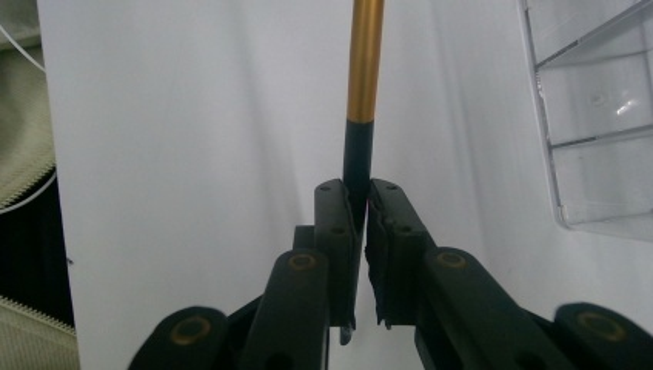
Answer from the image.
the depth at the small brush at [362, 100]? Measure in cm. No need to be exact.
8 cm

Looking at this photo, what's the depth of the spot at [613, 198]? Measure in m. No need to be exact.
0.17 m

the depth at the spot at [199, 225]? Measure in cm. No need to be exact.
17 cm

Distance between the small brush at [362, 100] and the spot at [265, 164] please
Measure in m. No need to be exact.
0.10 m

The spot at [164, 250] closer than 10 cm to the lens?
no

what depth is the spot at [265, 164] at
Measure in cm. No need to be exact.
17 cm

